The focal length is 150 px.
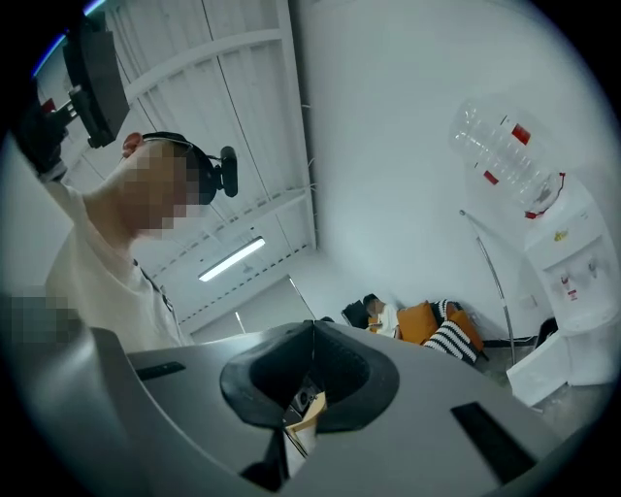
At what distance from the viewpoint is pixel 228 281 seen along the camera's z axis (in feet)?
10.198

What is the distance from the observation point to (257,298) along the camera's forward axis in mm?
3627

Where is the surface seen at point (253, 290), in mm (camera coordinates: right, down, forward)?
(-1536, 1060, 3557)

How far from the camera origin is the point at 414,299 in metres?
1.384

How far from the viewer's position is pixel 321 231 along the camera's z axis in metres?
3.077

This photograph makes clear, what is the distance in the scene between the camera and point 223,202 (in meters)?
1.705

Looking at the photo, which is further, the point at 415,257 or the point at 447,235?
the point at 415,257

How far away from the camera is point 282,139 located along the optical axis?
4.932 feet

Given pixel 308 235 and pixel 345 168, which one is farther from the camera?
pixel 308 235

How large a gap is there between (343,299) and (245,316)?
8.283ft

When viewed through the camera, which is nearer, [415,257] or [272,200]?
[415,257]

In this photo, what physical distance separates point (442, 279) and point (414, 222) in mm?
509

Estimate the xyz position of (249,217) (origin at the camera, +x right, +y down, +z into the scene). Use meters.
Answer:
(-0.941, -0.466, 2.051)

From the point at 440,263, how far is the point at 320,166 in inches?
65.16

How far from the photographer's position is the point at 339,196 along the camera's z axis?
1755mm

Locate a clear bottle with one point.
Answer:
(504, 155)

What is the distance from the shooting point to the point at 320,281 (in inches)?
136.76

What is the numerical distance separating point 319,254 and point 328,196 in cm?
202.9
